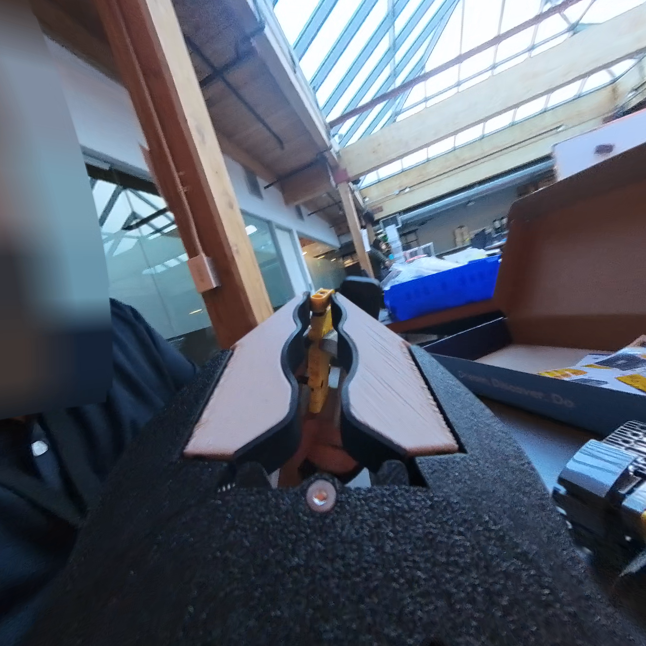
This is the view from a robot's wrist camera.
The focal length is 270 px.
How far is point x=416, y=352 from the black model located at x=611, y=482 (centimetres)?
18.0 cm
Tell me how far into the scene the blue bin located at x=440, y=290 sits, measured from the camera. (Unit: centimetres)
71.6 cm
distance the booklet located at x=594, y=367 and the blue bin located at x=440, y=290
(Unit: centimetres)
37.1 cm
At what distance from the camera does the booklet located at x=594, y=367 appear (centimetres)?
38.5 cm
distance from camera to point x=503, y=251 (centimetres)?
57.3 cm
